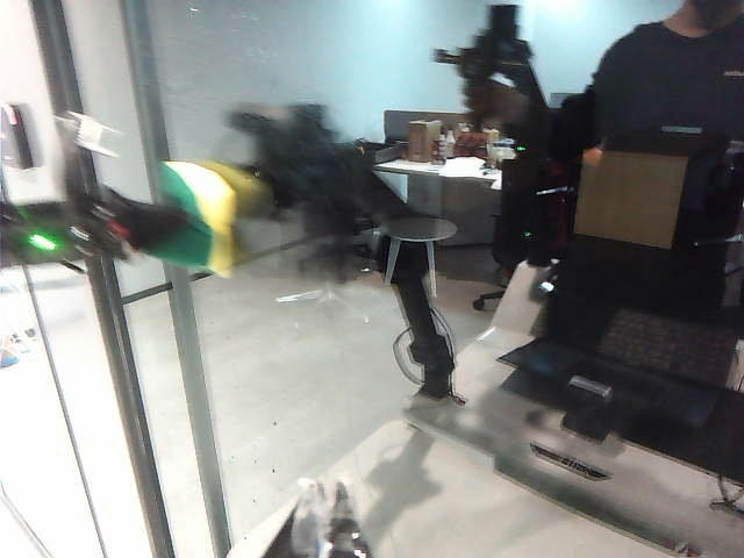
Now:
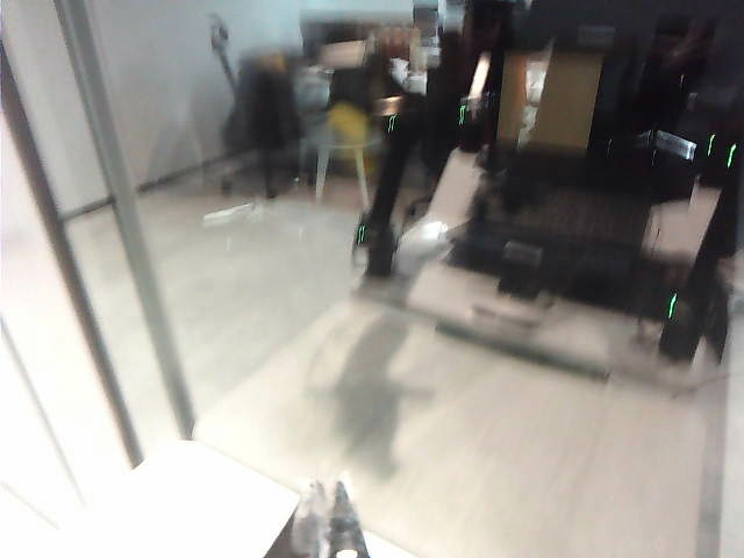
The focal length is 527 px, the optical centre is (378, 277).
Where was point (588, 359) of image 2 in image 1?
[661, 525]
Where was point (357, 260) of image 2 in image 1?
[412, 373]
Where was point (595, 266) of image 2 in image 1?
[672, 411]
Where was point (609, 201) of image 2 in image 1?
[690, 334]
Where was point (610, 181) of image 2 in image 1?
[691, 312]
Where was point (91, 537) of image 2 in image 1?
out of view
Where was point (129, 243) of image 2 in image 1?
[187, 369]
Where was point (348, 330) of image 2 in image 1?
[397, 456]
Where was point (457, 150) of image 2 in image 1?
[524, 264]
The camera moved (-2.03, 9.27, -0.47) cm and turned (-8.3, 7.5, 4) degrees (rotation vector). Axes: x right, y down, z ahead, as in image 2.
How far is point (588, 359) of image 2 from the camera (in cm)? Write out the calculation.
Same point in image 1: (661, 525)
Lens distortion: small
With the camera's turn undone = (661, 525) rotated by (8.3, -7.5, -4) degrees = (578, 410)
Disparity in y = 410 - 359 = 51 px
Pixels from centre = 410 - 277 = 133 px
Depth = (focal length × move down - pixels from centre × move ahead) / disparity = (527 × 9.27 - 133 × (-0.47)) / 51 = (4885.29 - (-62.51)) / 51 = 4947.8 / 51 = 97.0 cm
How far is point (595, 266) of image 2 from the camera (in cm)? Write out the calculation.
Same point in image 1: (672, 411)
Lens distortion: small
With the camera's turn undone = (672, 411) rotated by (8.3, -7.5, -4) degrees = (587, 310)
Disparity in y = 310 - 266 = 44 px
Pixels from centre = 310 - 277 = 33 px
Depth = (focal length × move down - pixels from centre × move ahead) / disparity = (527 × 9.27 - 33 × (-0.47)) / 44 = (4885.29 - (-15.51)) / 44 = 4900.8 / 44 = 111.4 cm
